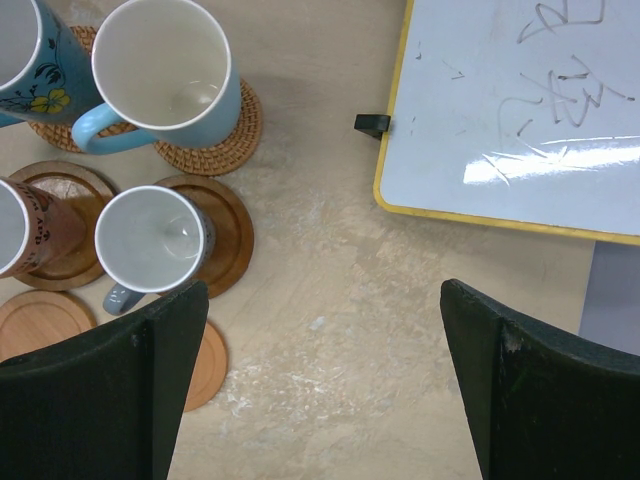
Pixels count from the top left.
Prompt: How much distance separates the camera from the spot at <135, 84>? Give it in m.
Response: 0.266

Prompt: Looking at this photo, is the spot at <423, 238> or the spot at <35, 252> farther from where the picture was taken?
Response: spot at <423, 238>

Prompt: Need depth of the spot at <368, 123> from the camera. Give it in m.
Response: 0.327

Prompt: Next, the distance between the spot at <67, 144> and the spot at <423, 238>. Give it in m.
Response: 0.322

